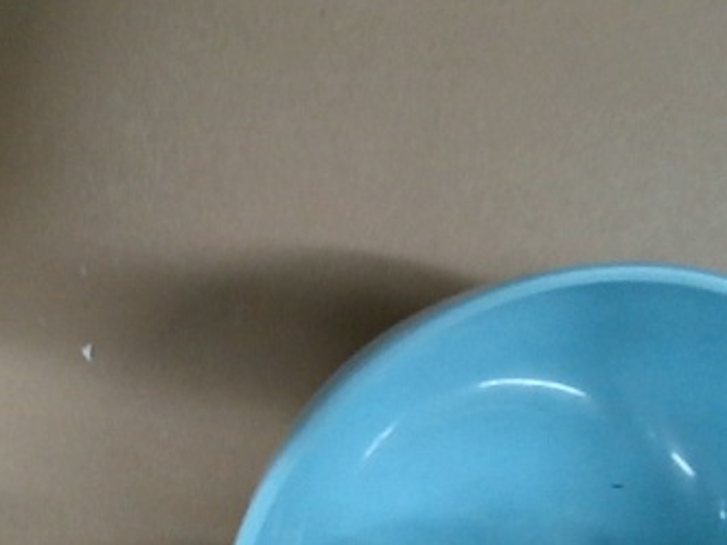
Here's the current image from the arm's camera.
[request] From this vantage point, how far off is the point at [147, 493]? Round it. Don't use digits.
[reply] Nineteen centimetres.
[request] please estimate depth for the point at [147, 187]
Round it. Don't use digits.
[reply] Nineteen centimetres.
[request] How far from the camera would you say the point at [261, 406] is? Round it. Don't use digits.
[reply] Twenty centimetres.
[request] Say the depth of the point at [27, 478]. Round it. Don't use digits.
[reply] Nineteen centimetres.
[request] Distance between the point at [38, 154] and the point at [156, 27] please
Round it. Don't use digits.
[reply] Four centimetres.
[request] What's the distance to the point at [169, 454] from the camera position? Round it. Don't use digits.
[reply] Nineteen centimetres.
[request] Estimate how far the point at [27, 478] lies from the point at [169, 454] in the physical scene. Round it. Don't use digits.
[reply] Three centimetres.
[request] Q: distance between the point at [147, 493] and the point at [261, 406]? Round it. Don't use digits.
[reply] Three centimetres.
